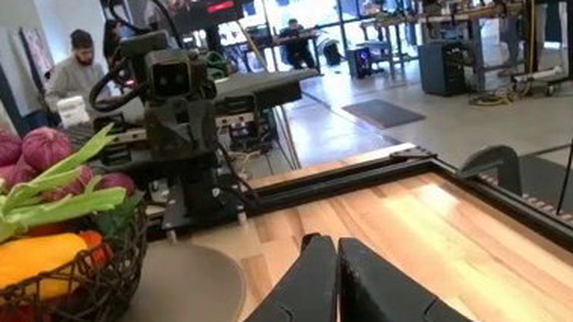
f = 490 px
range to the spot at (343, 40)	237 inches
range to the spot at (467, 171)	27 inches
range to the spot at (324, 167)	36 inches
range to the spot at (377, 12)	235 inches
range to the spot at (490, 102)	186 inches
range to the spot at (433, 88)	216 inches
